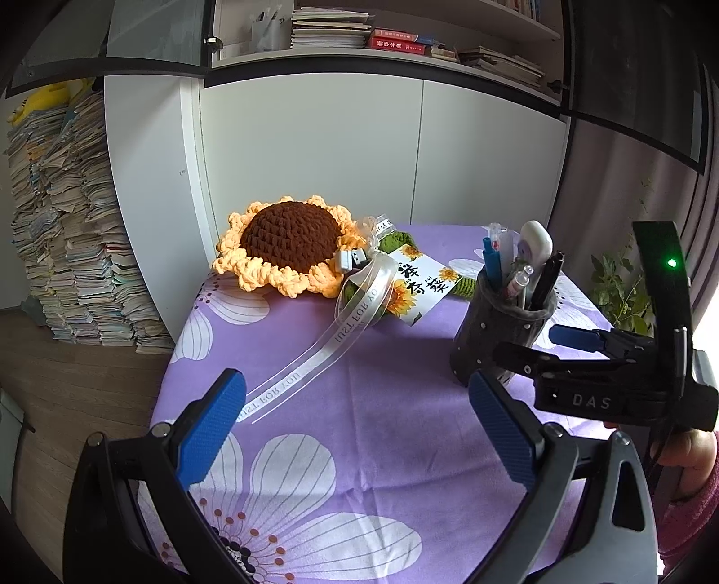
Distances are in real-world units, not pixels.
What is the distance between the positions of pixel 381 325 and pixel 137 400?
98.6cm

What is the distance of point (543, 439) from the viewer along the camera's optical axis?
0.203 feet

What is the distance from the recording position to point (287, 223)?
1.017 feet

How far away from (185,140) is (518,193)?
0.91 m

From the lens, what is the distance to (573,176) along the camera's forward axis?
67.9 centimetres

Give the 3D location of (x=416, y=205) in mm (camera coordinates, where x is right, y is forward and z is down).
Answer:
(148, 701, -236)

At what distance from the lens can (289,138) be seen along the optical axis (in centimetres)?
54.1

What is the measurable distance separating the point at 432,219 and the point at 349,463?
68.6 centimetres

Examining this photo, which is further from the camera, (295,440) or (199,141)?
(199,141)

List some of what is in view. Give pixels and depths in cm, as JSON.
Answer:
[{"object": "holder", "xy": [499, 333], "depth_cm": 18.4}, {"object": "ribbon", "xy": [315, 355], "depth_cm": 25.6}, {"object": "crocheted sunflower", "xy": [288, 247], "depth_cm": 30.5}, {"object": "card", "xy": [418, 283], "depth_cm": 30.8}]

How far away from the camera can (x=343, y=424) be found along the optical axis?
20.0 cm

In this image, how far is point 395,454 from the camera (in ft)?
0.59

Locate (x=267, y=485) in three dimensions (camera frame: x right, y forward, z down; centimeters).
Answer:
(-6.6, 15.2, 13.6)

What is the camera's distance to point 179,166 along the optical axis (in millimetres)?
465

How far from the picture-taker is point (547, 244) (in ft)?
0.48

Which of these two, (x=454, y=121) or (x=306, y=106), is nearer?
(x=306, y=106)

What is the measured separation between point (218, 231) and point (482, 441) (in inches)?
28.36

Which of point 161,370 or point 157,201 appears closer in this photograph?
point 157,201
